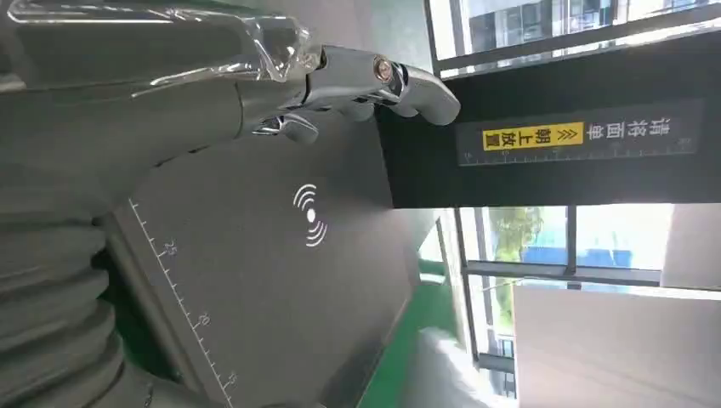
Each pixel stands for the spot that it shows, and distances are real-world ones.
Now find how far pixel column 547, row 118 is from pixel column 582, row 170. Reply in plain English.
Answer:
Just about 2.4 inches.
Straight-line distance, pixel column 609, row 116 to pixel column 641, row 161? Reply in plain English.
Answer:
Roughly 2.0 inches.
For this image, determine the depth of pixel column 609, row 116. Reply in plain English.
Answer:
Looks like 12.7 inches.
